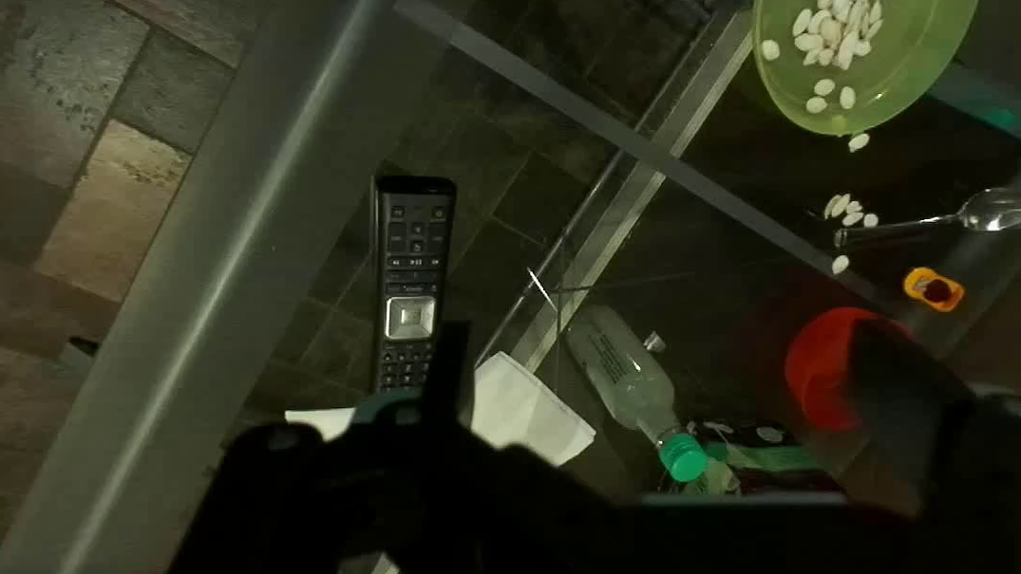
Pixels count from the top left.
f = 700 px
width of the bottle at (631,383) (inches):
2
